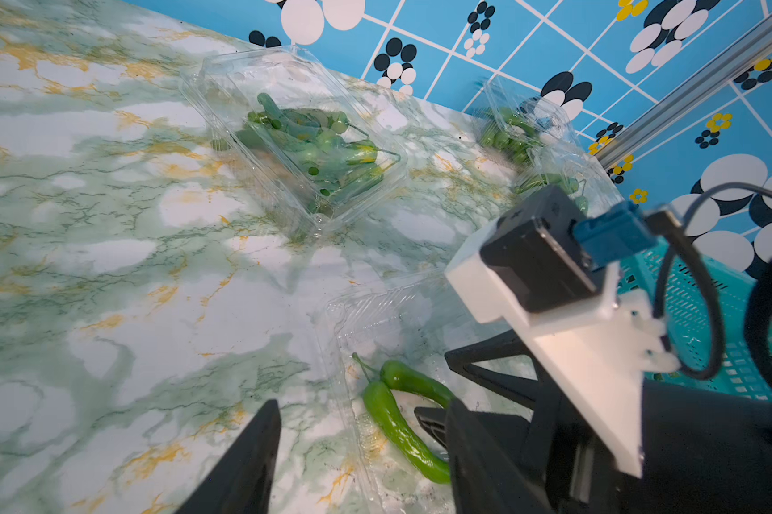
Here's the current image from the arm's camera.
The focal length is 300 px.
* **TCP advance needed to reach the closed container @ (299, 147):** 19.6 cm
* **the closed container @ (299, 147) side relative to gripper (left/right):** left
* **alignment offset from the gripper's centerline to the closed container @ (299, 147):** 4.8 cm to the left, then 4.3 cm up
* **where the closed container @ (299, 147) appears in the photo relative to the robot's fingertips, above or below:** above
